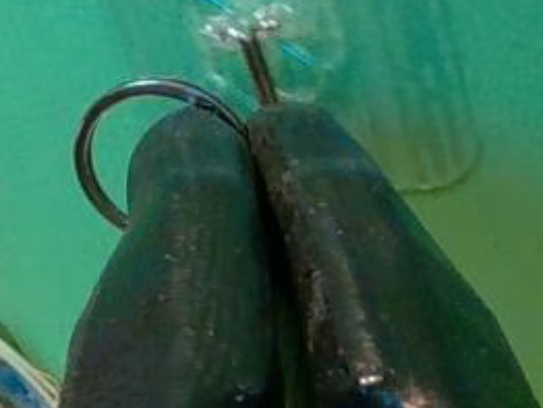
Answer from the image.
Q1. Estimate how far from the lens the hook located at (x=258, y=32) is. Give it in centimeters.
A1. Roughly 12.1 centimeters.

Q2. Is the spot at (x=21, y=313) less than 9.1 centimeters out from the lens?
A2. No

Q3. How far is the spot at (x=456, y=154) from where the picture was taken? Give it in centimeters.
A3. It's 11.6 centimeters away.

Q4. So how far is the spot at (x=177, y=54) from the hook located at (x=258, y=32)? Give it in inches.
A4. 0.6 inches or so.

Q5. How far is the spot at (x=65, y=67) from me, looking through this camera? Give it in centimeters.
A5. The spot at (x=65, y=67) sits about 14.3 centimeters away.

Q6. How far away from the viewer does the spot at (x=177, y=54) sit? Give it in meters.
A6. That's 0.130 meters.

